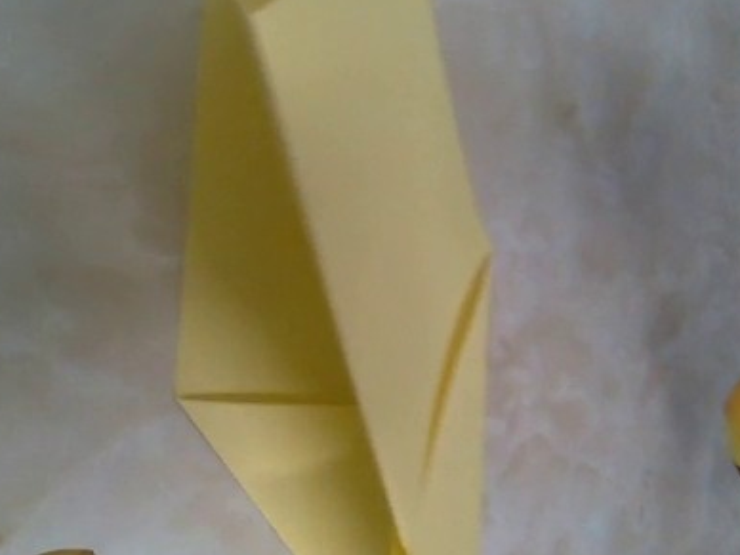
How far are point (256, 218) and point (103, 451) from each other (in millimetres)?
53

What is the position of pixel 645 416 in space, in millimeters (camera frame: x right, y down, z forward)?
(106, 54, 293)

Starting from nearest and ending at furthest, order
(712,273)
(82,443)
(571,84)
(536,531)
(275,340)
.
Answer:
(82,443) → (275,340) → (536,531) → (571,84) → (712,273)

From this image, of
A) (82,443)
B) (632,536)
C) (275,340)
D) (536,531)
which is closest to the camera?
(82,443)

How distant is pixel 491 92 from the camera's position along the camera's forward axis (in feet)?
0.703

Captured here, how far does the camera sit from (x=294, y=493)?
15.4 centimetres

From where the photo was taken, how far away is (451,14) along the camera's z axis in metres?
0.200

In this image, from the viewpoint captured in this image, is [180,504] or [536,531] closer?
[180,504]

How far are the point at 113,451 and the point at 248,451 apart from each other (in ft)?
0.098

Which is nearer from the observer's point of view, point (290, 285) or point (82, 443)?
point (82, 443)

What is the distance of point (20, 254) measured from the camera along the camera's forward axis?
11.2 cm

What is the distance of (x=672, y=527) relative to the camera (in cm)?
31.3

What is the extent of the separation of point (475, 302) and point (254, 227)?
7.0 cm

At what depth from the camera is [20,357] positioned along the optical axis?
11.2 cm

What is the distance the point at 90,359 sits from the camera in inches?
4.75

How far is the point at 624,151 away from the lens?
0.918 feet

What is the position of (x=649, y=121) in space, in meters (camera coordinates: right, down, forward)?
(0.107, -0.060, 0.299)

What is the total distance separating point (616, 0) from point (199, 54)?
19.1 centimetres

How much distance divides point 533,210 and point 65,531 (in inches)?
6.37

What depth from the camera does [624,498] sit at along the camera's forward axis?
0.908ft

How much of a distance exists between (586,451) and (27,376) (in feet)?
0.638

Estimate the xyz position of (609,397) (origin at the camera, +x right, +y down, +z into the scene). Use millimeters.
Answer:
(84, 43, 268)

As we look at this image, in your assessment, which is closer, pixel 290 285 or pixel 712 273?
pixel 290 285
